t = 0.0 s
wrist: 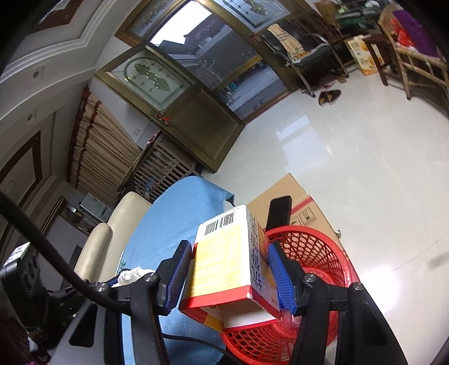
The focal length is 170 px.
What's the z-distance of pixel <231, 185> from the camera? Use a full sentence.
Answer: The camera is separated from pixel <231, 185> by 1.75 m.
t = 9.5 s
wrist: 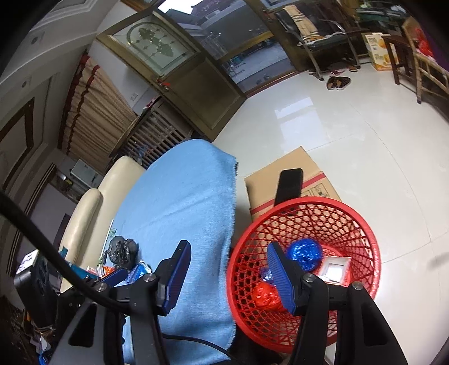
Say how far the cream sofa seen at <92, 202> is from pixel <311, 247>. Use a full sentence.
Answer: The straight-line distance between the cream sofa seen at <92, 202> and pixel <311, 247> is 1.11 m.
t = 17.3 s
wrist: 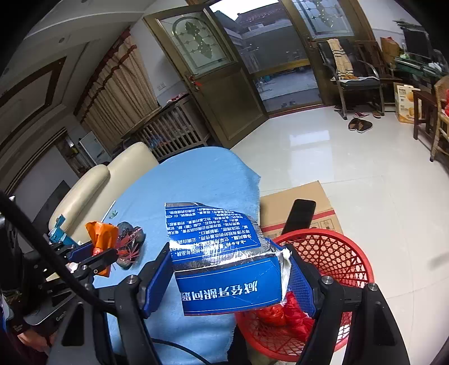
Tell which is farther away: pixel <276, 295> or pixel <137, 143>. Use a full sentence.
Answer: Of the pair pixel <276, 295> and pixel <137, 143>, the one farther out is pixel <137, 143>.
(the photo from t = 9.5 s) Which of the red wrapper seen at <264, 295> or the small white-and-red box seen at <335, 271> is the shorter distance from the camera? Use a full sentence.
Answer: The nearer to the camera, of the red wrapper seen at <264, 295> and the small white-and-red box seen at <335, 271>, is the small white-and-red box.
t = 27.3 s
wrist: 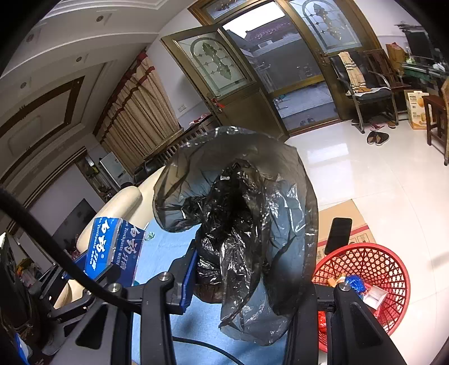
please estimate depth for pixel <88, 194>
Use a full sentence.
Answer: Along the camera's viewing axis, pixel <88, 194> is 3.18 m out.
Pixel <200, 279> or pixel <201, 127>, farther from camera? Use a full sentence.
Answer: Of pixel <200, 279> and pixel <201, 127>, the more remote from the camera is pixel <201, 127>.
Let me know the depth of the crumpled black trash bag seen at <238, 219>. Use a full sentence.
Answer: As far as I can tell, the crumpled black trash bag seen at <238, 219> is 0.10 m from the camera.
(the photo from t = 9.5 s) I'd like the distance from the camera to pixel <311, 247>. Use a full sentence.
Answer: Pixel <311, 247> appears at a camera distance of 0.29 m.
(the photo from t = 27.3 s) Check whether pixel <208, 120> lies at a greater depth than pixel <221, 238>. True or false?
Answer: True.
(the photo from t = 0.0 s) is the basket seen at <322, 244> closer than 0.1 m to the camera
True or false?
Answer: False.
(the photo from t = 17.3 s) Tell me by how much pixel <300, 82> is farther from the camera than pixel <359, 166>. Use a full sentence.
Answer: Measured from the camera, pixel <300, 82> sits behind pixel <359, 166> by 1.02 m.
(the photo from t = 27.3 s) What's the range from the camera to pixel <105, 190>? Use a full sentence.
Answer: Pixel <105, 190> lies at roughly 3.55 m from the camera.
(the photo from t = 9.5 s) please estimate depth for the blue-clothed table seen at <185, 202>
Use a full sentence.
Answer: From where the picture was taken, the blue-clothed table seen at <185, 202> is about 0.41 m away.
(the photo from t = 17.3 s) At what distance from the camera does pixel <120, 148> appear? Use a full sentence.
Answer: Looking through the camera, pixel <120, 148> is about 3.26 m away.
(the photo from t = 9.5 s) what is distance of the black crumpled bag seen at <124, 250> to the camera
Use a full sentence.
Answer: The black crumpled bag seen at <124, 250> lies at roughly 0.37 m from the camera.
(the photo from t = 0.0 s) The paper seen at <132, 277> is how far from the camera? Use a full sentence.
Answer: In camera coordinates, the paper seen at <132, 277> has a depth of 0.17 m.
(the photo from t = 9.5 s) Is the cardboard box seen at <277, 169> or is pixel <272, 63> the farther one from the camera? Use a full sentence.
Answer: Looking at the cardboard box seen at <277, 169> and pixel <272, 63>, the one further back is pixel <272, 63>.
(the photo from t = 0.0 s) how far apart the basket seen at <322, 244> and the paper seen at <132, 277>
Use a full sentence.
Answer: The estimated distance from the paper seen at <132, 277> to the basket seen at <322, 244> is 0.28 m.
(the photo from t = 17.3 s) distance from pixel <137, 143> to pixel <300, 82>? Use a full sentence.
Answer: The segment joining pixel <137, 143> and pixel <300, 82> has a length of 2.41 m.
